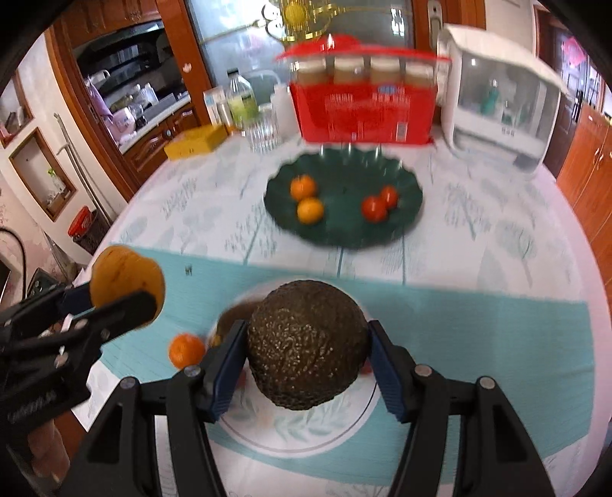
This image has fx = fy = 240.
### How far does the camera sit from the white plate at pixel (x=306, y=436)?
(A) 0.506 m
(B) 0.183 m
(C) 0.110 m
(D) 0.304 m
B

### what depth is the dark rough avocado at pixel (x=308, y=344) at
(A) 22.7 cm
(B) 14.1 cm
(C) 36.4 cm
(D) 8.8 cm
D

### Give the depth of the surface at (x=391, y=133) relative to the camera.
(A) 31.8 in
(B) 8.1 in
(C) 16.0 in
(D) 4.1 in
C

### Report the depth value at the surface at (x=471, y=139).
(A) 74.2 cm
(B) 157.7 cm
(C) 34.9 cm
C

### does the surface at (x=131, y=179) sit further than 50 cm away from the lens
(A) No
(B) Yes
B

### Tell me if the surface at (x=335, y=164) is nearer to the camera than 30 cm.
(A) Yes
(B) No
B

